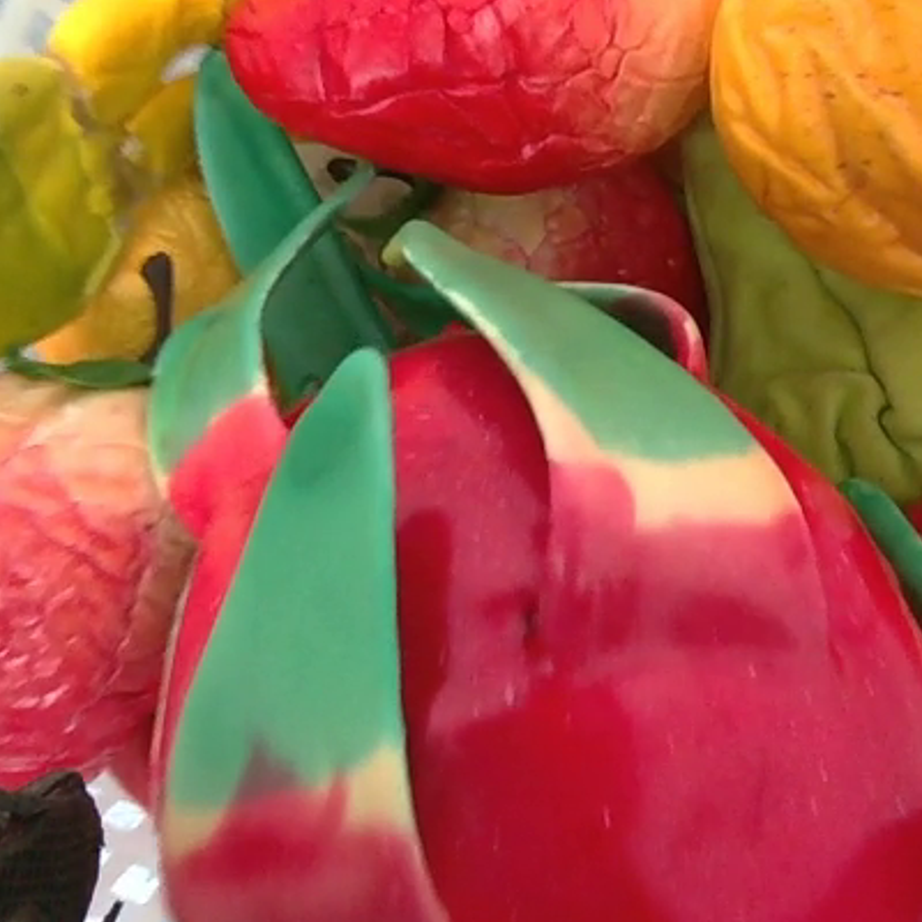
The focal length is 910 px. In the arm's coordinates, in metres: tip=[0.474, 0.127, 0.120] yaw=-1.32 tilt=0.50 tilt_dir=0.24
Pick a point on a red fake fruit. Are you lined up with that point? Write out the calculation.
Red fake fruit: at (478, 61)
Spot straight below the gripper: (535, 817)
Offset right in the picture ≈ -0.007 m
Offset up in the picture ≈ 0.091 m
Picture right, in the arm's axes = (cos(yaw), sin(yaw)) = (cos(-1.32), sin(-1.32)) = (0.248, -0.969)
Picture up, in the arm's axes = (-sin(yaw), cos(yaw)) = (0.969, 0.248)
Move = offset right × picture right + offset up × picture up = -0.007 × (0.248, -0.969) + 0.091 × (0.969, 0.248) = (0.086, 0.029) m
Goal = tip + move = (0.474, 0.127) + (0.086, 0.029) = (0.560, 0.156) m
Distance to move = √(0.086² + 0.029²) = 0.091 m
Lined up (within 0.02 m)? 0.091 ≥ 0.02, so no
